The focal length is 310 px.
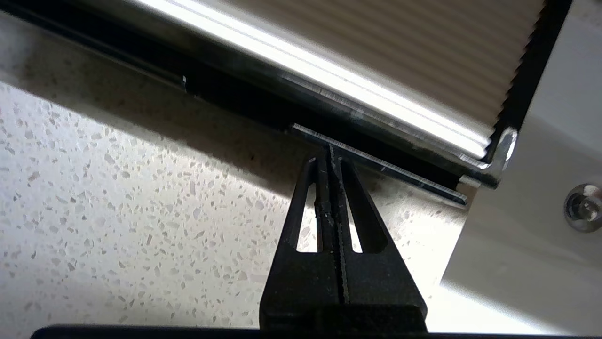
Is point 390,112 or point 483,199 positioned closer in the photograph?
point 390,112

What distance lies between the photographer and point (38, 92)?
0.549 ft

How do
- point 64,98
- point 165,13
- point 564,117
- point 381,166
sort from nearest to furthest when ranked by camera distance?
point 165,13 < point 381,166 < point 64,98 < point 564,117

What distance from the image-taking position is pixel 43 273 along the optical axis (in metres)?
0.170

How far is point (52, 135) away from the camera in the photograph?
169 millimetres

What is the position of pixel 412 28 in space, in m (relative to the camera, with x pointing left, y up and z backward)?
(-0.045, 0.059, -0.123)

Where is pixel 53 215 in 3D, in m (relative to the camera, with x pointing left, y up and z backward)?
(0.139, -0.023, -0.170)

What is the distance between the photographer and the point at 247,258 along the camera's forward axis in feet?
0.602

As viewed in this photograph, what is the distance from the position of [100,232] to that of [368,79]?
0.544 ft

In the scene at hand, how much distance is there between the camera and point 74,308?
6.78 inches

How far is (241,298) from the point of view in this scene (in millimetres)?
184

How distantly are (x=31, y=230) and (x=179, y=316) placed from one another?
95mm

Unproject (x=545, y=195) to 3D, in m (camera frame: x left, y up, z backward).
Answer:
(-0.273, -0.024, -0.341)

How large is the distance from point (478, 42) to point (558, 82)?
0.772 feet

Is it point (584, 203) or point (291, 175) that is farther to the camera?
point (584, 203)

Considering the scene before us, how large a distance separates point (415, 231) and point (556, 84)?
23.0 cm

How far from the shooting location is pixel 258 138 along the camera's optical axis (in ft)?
0.598

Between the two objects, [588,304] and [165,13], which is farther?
[588,304]

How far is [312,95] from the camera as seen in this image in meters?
0.118

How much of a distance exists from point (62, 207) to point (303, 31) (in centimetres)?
16.3

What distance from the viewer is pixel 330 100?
11.8 centimetres

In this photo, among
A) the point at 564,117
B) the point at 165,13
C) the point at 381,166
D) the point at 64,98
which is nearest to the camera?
the point at 165,13

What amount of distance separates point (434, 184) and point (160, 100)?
153 mm
